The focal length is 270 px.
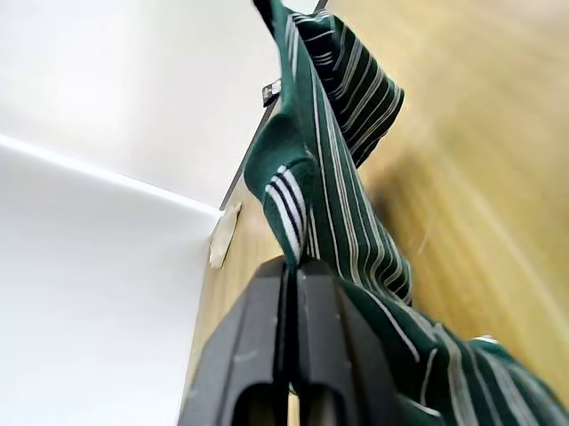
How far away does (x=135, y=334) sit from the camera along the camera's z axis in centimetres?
72.8

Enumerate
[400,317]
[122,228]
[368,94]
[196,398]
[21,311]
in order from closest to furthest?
[196,398]
[400,317]
[368,94]
[21,311]
[122,228]

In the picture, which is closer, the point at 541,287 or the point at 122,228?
the point at 541,287

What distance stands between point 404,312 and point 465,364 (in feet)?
0.13

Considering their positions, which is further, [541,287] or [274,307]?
[541,287]

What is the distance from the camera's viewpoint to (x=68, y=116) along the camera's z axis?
84.0 centimetres

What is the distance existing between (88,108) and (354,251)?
1.03 meters

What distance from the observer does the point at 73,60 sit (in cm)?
74.3

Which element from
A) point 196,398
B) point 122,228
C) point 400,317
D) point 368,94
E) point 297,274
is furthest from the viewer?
point 122,228

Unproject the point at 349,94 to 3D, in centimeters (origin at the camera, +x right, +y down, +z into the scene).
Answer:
(4.1, -9.1, 18.0)

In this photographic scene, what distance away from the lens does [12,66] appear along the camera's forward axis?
726mm

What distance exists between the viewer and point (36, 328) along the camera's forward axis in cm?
61.9

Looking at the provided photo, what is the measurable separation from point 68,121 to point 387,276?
1.09 metres

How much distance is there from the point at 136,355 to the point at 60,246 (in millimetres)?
374

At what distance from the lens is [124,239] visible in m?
0.86

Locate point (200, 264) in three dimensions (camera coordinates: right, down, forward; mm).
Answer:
(-314, 120, 964)

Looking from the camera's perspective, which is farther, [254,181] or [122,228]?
[122,228]

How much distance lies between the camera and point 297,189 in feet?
0.30

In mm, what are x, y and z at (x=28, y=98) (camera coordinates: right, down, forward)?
(-775, -396, 788)

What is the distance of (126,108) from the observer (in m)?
0.84

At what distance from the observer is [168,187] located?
1.05 m

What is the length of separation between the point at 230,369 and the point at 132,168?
3.628 feet

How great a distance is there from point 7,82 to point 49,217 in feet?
1.34
